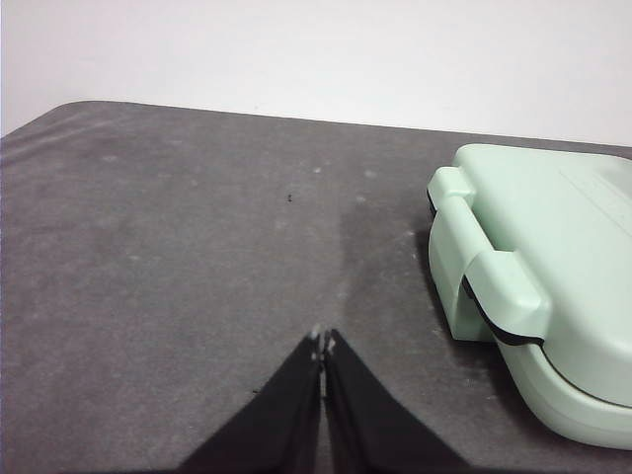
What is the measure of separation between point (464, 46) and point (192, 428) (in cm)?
62.6

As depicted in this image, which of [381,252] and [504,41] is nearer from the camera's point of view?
[381,252]

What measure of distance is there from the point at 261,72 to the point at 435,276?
46.2cm

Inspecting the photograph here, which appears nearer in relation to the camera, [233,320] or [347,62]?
[233,320]

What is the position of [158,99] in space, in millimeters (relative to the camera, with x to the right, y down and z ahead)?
(-249, -210, 681)

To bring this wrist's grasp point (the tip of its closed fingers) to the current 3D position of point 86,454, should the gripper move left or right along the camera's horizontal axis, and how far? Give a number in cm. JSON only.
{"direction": "left", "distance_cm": 11.5}

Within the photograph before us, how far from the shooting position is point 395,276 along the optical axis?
36.2 centimetres

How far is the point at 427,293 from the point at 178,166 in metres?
0.318

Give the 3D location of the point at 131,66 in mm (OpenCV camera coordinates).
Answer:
(-279, -249, 656)

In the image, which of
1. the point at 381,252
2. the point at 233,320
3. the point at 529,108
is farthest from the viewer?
the point at 529,108

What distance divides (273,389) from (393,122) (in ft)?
2.197

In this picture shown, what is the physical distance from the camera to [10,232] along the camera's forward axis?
1.209 feet

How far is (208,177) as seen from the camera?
1.615ft

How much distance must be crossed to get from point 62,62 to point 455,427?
701mm

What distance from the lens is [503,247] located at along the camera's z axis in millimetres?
273

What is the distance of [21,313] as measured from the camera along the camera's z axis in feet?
0.957

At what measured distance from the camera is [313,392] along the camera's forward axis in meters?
0.096

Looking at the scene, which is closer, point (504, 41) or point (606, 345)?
point (606, 345)

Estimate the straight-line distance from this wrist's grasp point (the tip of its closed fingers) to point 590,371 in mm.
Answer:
145

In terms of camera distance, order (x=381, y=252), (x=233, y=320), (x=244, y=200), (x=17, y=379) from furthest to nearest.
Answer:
(x=244, y=200)
(x=381, y=252)
(x=233, y=320)
(x=17, y=379)

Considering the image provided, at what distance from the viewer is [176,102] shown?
685 millimetres

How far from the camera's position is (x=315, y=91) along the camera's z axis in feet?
2.239

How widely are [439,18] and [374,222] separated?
1.214 ft

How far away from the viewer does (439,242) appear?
32.8cm

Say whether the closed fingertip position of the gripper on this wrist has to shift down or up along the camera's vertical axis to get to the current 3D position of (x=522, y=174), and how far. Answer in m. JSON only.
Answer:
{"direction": "up", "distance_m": 0.078}

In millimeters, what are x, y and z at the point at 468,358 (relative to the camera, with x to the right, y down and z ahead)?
(94, 79, 291)

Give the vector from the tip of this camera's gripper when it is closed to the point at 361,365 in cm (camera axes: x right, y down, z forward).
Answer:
(0.7, -0.2, -2.6)
